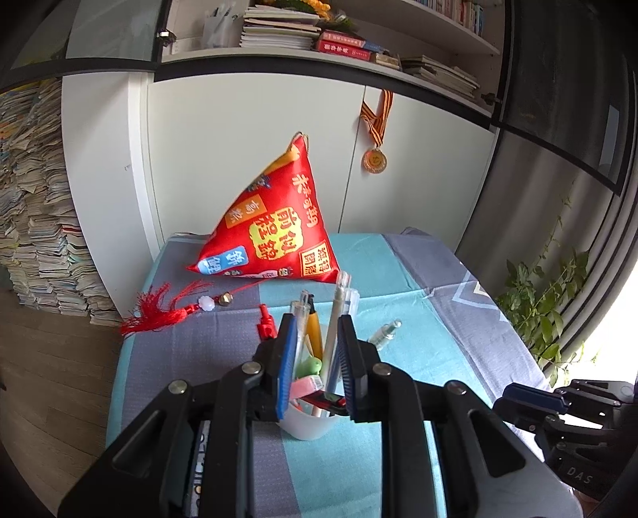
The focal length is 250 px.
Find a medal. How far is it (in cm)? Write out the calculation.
Location: (373, 160)
Opposite edges: (365, 151), (382, 171)
Size in pixels = √((382 - 365)² + (171 - 151)²) = 26 px
Physical size ≈ 6.7 cm
Distance = focal length × physical size / size in pixels = 250 × 6.7 / 26 = 64.4 cm
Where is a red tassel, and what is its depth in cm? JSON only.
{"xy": [151, 319], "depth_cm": 24.5}
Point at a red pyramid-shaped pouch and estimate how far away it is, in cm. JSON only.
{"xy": [271, 232], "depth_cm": 27.4}
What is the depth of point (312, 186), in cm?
30.4
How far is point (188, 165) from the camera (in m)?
0.495
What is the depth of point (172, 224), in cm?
57.6
